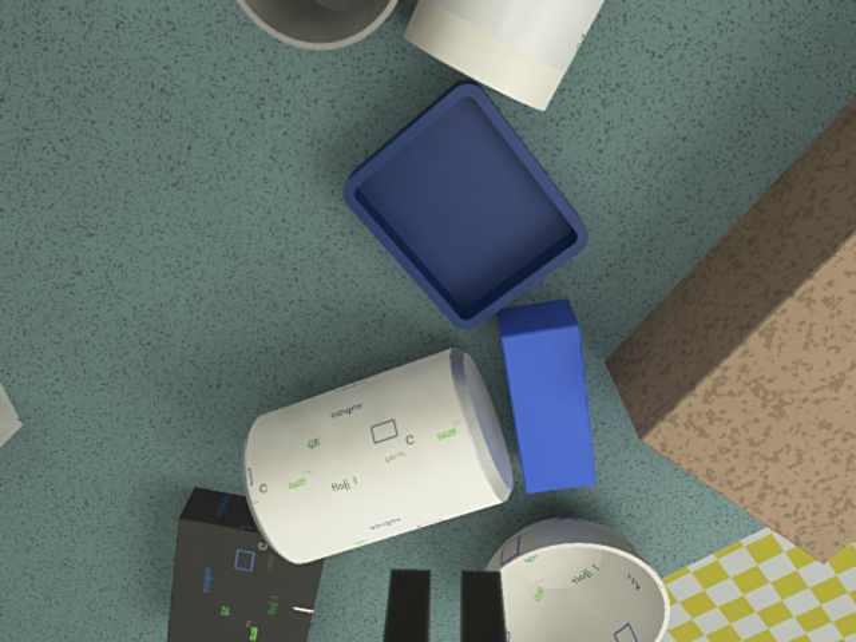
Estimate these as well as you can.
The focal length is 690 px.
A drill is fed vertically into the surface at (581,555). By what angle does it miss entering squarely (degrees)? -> 0
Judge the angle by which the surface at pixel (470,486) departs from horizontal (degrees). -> 9
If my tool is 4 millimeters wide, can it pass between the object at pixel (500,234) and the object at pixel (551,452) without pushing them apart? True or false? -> True.
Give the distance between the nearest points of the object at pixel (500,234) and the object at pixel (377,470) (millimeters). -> 9
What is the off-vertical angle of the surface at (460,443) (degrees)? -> 66
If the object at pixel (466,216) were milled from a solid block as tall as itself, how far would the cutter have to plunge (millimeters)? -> 15
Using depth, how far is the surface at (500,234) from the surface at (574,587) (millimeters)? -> 221
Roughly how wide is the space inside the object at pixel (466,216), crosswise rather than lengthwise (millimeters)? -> 65
